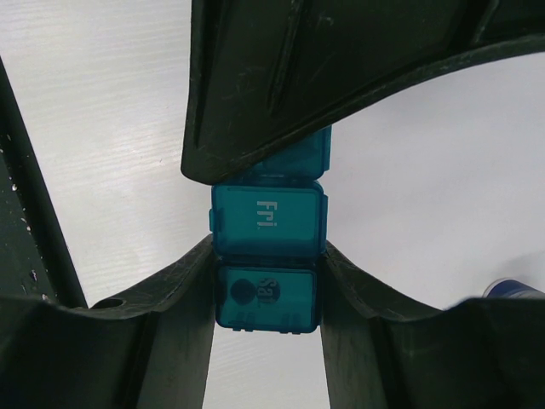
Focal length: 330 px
Operator: What's the camera's distance to the point at (318,365) (metres)?
Robot: 0.311 meters.
Operator: What's the camera's distance to the point at (415,109) (metres)?
Robot: 0.283 meters.
Operator: What's the camera's distance to the point at (41,222) (metres)?
Robot: 0.246 meters.
Operator: What's the camera's distance to the point at (274,83) (metres)?
Robot: 0.087 meters.
Operator: What's the camera's distance to the point at (480,394) (metres)?
Robot: 0.036 meters.
Operator: What's the camera's distance to the point at (258,123) (metres)?
Robot: 0.094 meters.
